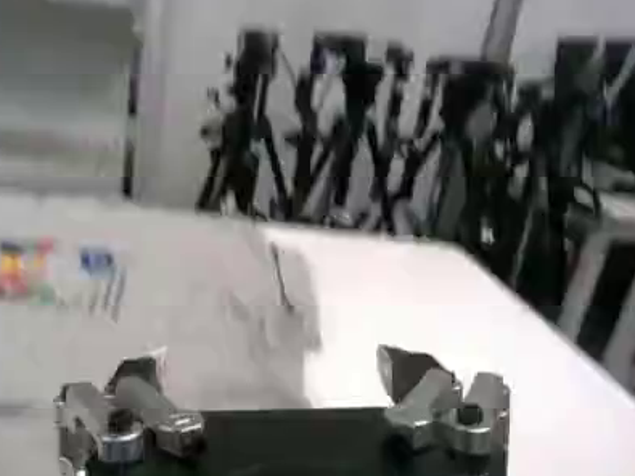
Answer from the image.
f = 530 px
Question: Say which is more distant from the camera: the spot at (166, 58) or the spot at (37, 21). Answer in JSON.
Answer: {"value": "spot at (166, 58)"}

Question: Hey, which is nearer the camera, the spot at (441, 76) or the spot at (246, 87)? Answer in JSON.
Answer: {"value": "spot at (246, 87)"}

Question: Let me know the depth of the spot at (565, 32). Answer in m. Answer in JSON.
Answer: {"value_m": 1.81}

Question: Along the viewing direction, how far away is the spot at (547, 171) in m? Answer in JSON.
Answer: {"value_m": 1.36}

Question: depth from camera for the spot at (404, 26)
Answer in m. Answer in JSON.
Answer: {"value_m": 1.69}

